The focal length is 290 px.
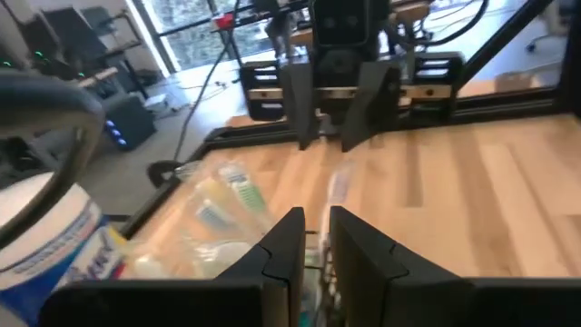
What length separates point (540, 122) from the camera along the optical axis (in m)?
0.47

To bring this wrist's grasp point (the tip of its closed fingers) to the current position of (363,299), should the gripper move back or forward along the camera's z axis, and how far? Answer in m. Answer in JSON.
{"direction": "back", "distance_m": 0.038}

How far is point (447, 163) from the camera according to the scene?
0.46m

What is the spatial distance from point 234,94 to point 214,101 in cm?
28.5

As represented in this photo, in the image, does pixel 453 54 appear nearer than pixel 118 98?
Yes

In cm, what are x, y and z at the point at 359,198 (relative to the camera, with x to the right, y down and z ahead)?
(10.1, 4.9, 44.8)

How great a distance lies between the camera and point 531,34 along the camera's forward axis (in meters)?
2.59

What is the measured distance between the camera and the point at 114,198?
8.242 ft

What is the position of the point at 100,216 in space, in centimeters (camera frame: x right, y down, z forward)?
(-19.7, 5.1, 29.9)

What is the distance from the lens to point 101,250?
0.939ft

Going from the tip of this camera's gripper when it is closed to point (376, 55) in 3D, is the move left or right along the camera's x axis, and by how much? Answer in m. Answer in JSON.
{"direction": "right", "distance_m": 0.059}

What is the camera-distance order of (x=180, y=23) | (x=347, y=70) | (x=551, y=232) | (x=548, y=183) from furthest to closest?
(x=180, y=23)
(x=548, y=183)
(x=551, y=232)
(x=347, y=70)

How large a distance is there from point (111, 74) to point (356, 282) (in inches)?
166.64

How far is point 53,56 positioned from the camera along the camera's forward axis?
327.9cm

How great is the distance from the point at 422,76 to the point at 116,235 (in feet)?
1.11

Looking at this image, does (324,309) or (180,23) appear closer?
(324,309)

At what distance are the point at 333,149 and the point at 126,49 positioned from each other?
4465 mm

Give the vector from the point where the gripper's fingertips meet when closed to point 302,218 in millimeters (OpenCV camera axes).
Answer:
(-7, -2, -16)

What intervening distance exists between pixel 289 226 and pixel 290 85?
17.6 cm

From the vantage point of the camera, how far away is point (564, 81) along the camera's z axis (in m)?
0.45

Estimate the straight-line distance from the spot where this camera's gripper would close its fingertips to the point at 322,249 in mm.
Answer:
161

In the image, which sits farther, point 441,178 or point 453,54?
point 441,178

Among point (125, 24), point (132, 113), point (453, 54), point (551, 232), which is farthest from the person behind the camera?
point (125, 24)

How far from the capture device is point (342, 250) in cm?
8.7

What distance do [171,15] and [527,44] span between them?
15.411 feet

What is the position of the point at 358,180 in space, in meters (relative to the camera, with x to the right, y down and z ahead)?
(0.108, 0.023, 0.484)

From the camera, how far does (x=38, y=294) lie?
0.824 ft
